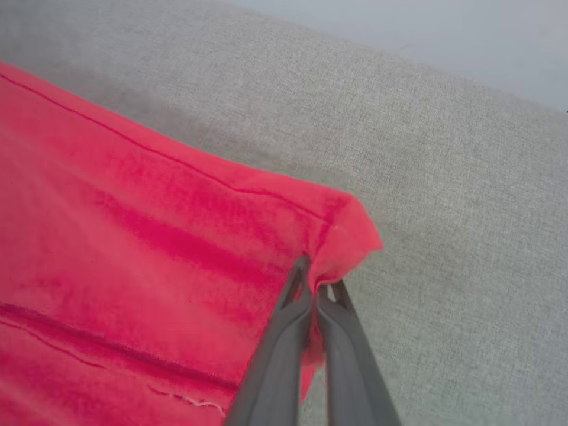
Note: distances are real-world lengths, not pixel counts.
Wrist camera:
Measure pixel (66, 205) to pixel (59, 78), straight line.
0.126 metres

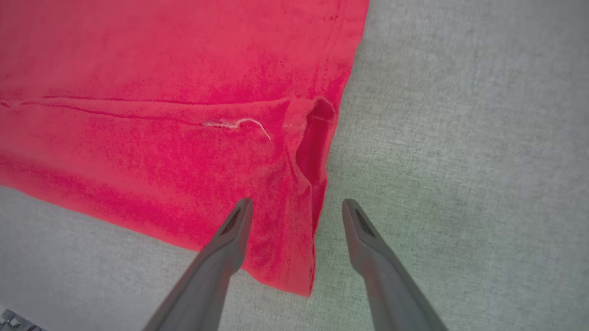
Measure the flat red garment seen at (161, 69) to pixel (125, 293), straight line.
0.146 metres

